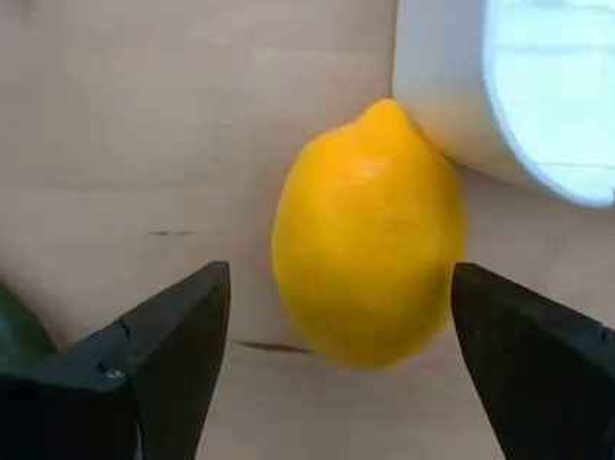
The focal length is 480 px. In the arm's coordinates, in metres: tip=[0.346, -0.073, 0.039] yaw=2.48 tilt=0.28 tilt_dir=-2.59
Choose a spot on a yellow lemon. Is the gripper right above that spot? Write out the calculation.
Yellow lemon: at (367, 230)
Going straight down, the gripper lands at: (321, 274)
Offset right in the image ≈ 0.011 m
Offset up in the image ≈ 0.011 m
Image right, in the arm's axes = (cos(yaw), sin(yaw)) = (cos(2.48), sin(2.48)) = (-0.789, 0.614)
Image up, in the arm's axes = (-sin(yaw), cos(yaw)) = (-0.614, -0.789)
Move = offset right × image right + offset up × image up = 0.011 × (-0.789, 0.614) + 0.011 × (-0.614, -0.789) = (-0.015, -0.002) m
Target = tip + move = (0.346, -0.073) + (-0.015, -0.002) = (0.331, -0.075) m
Length of the move = √((-0.015)² + (-0.002)²) = 0.015 m
Lined up (within 0.02 m)? 0.015 < 0.02, so yes
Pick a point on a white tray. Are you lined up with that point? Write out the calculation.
White tray: at (454, 92)
Going straight down, the gripper lands at: (321, 274)
Offset right in the image ≈ 0.030 m
Offset up in the image ≈ 0.043 m
Image right, in the arm's axes = (cos(yaw), sin(yaw)) = (cos(2.48), sin(2.48)) = (-0.789, 0.614)
Image up, in the arm's axes = (-sin(yaw), cos(yaw)) = (-0.614, -0.789)
Move = offset right × image right + offset up × image up = 0.030 × (-0.789, 0.614) + 0.043 × (-0.614, -0.789) = (-0.050, -0.016) m
Target = tip + move = (0.346, -0.073) + (-0.050, -0.016) = (0.296, -0.089) m
Length of the move = √((-0.050)² + (-0.016)²) = 0.052 m
Lined up (within 0.02 m)? 0.052 ≥ 0.02, so no
